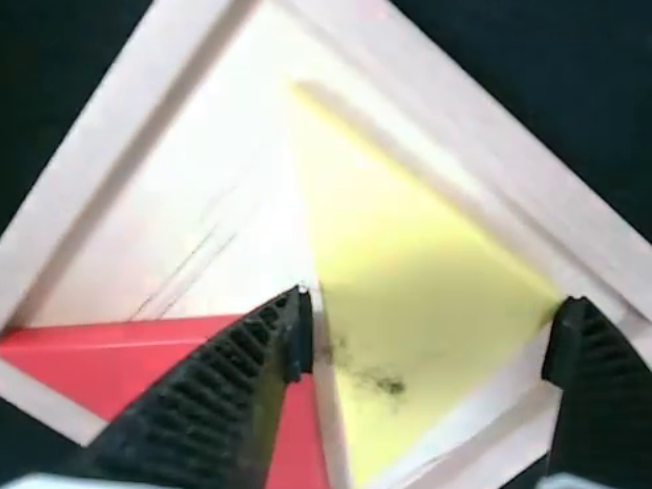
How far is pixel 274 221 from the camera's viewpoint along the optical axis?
0.429 feet

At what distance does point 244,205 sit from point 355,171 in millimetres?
25

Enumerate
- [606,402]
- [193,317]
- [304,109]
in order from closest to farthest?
[606,402], [304,109], [193,317]

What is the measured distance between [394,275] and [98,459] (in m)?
0.070

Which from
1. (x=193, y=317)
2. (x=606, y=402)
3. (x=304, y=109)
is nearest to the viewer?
(x=606, y=402)

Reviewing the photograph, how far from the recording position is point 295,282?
13.8 centimetres

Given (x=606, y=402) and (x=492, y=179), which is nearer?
(x=606, y=402)

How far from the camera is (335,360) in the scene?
0.145 metres

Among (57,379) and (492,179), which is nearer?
(492,179)

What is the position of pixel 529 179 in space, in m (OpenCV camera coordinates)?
(0.041, -0.013, 0.119)

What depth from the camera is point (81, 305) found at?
0.143 m

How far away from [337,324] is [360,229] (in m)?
0.025

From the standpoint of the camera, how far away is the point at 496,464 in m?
0.154

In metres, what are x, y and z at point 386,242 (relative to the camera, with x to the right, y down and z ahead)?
(0.013, 0.000, 0.130)

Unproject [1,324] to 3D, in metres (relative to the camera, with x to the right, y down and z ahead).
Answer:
(-0.073, 0.018, 0.140)

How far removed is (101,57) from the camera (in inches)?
4.61

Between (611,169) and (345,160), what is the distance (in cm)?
5.4

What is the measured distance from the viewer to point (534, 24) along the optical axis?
109 millimetres

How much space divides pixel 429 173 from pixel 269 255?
0.040 metres

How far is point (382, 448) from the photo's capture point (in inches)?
6.19

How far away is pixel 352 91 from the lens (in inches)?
4.62

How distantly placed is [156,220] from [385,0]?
0.066 meters
